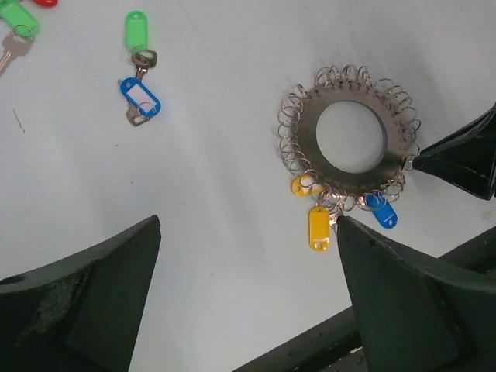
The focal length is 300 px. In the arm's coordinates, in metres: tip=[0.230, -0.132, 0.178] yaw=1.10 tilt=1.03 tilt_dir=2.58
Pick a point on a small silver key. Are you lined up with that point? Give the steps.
Small silver key: at (14, 48)
Going straight down, the gripper lands at: (224, 227)
Error right in the picture ≈ -0.212 m
Error up in the picture ≈ 0.179 m
Picture right, in the arm's axes = (cos(yaw), sin(yaw)) = (cos(1.10), sin(1.10)) = (0.454, 0.891)
Picture up, in the arm's axes = (-sin(yaw), cos(yaw)) = (-0.891, 0.454)
Move = error right × picture right + error up × picture up = -0.212 × (0.454, 0.891) + 0.179 × (-0.891, 0.454) = (-0.256, -0.108) m
Target = tip + move = (0.230, -0.132) + (-0.256, -0.108) = (-0.026, -0.240) m
Distance to move = √((-0.256)² + (-0.108)²) = 0.278 m
Lined up (within 0.02 m)? 0.278 ≥ 0.02, so no
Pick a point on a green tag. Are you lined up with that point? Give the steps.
Green tag: at (136, 22)
Going straight down, the gripper lands at: (224, 227)
Error right in the picture ≈ -0.095 m
Error up in the picture ≈ 0.216 m
Picture right, in the arm's axes = (cos(yaw), sin(yaw)) = (cos(1.10), sin(1.10)) = (0.454, 0.891)
Picture up, in the arm's axes = (-sin(yaw), cos(yaw)) = (-0.891, 0.454)
Move = error right × picture right + error up × picture up = -0.095 × (0.454, 0.891) + 0.216 × (-0.891, 0.454) = (-0.236, 0.013) m
Target = tip + move = (0.230, -0.132) + (-0.236, 0.013) = (-0.006, -0.119) m
Distance to move = √((-0.236)² + 0.013²) = 0.236 m
Lined up (within 0.02 m)? 0.236 ≥ 0.02, so no
